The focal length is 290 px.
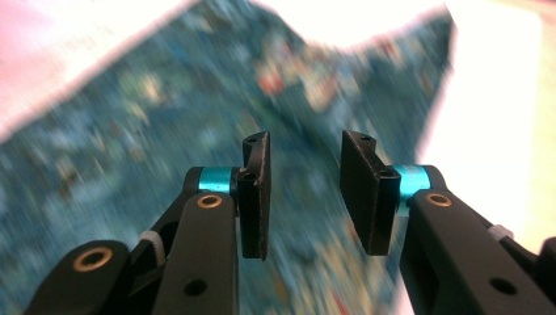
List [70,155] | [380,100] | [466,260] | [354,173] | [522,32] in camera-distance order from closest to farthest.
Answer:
[466,260]
[354,173]
[70,155]
[380,100]
[522,32]

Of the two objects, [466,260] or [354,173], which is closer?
[466,260]

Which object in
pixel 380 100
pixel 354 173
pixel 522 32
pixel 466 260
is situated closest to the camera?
pixel 466 260

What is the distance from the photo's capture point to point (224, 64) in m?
0.23

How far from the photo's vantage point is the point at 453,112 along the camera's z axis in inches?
8.19

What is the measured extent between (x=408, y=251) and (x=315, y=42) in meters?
0.21

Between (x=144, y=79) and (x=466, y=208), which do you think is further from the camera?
(x=144, y=79)

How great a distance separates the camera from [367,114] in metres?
0.21

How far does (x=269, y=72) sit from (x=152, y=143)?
0.10 metres

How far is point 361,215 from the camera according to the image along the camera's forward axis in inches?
3.63

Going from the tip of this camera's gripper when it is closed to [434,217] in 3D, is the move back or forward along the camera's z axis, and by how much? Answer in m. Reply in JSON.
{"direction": "back", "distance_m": 0.047}

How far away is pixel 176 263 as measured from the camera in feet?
0.18

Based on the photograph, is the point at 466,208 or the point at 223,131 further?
the point at 223,131

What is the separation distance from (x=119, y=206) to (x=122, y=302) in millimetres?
129

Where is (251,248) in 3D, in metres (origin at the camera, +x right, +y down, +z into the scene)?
(-0.008, 0.028, 0.086)

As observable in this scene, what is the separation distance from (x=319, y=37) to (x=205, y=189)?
0.22 metres

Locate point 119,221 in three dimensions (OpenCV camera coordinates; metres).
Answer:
(-0.089, 0.036, 0.160)

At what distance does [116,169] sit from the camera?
0.583 feet

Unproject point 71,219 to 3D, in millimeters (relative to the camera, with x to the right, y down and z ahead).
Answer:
(-116, 35, 159)

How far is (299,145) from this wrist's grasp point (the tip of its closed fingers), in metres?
0.08

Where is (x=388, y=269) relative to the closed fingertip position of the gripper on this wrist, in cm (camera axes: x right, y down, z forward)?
(4.7, 5.0, 3.0)

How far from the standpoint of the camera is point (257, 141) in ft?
0.34

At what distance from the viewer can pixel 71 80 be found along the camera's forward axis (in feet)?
0.73

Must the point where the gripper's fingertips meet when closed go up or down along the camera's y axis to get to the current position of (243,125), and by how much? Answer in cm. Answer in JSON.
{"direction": "up", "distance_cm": 2.9}

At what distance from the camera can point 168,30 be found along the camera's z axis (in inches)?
9.97

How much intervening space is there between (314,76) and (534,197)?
0.538 ft

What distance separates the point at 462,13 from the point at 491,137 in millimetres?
155
